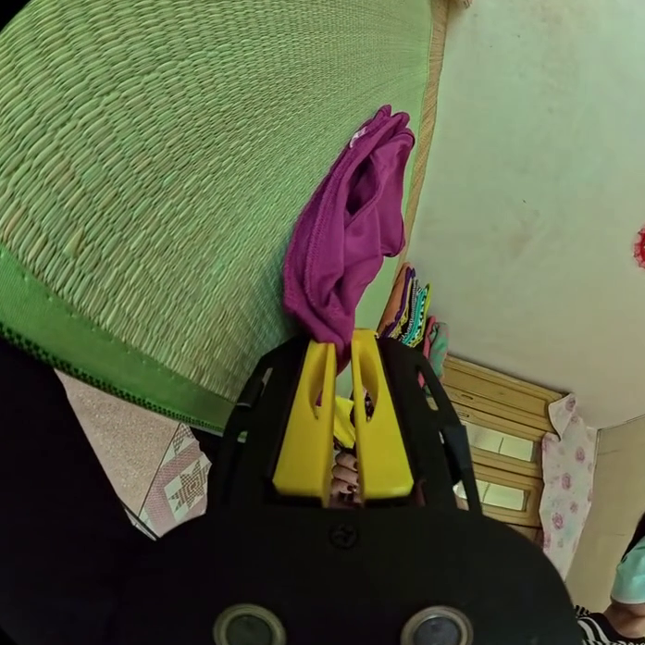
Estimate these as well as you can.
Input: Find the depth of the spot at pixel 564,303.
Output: 88.5 centimetres.
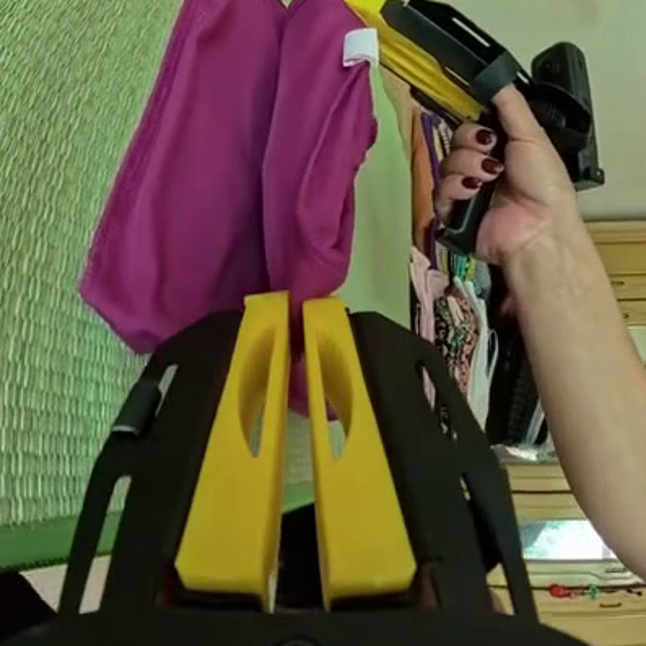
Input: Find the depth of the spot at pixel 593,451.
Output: 28.6 centimetres.
